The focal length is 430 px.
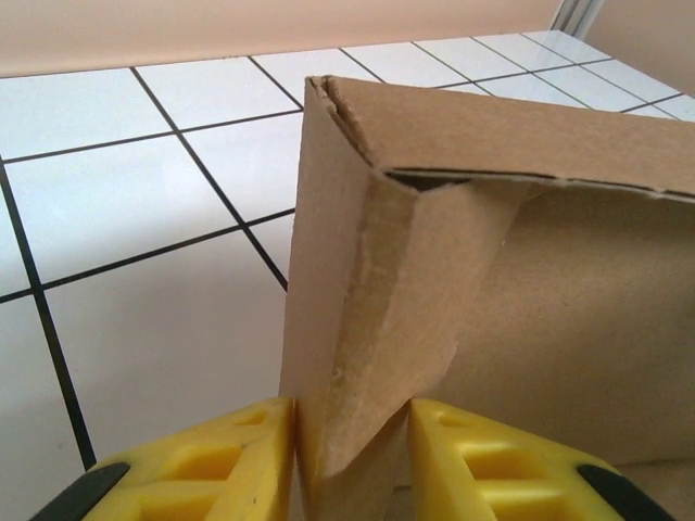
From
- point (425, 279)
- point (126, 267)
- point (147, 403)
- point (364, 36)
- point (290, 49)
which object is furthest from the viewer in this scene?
point (364, 36)

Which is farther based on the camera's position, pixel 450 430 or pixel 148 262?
pixel 148 262

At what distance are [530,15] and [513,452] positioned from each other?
2.309ft

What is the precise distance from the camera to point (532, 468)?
2.62 inches

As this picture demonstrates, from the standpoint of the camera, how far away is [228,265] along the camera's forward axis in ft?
0.715

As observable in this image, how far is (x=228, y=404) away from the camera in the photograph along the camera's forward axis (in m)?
0.170

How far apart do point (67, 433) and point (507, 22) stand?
26.46 inches

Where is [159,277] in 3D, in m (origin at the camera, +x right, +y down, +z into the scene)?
(-0.089, 0.007, 0.205)

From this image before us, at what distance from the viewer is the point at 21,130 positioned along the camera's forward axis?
260 millimetres

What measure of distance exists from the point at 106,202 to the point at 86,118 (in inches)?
3.43

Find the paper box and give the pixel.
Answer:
[521,282]

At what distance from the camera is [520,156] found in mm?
62

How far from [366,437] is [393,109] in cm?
5.8

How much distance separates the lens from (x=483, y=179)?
0.183 feet

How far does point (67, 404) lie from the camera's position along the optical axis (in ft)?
0.522

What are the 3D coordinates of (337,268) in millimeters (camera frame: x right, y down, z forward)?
(-1, 1, 62)

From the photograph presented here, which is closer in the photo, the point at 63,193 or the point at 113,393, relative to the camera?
the point at 113,393

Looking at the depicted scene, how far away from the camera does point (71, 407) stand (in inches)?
6.23
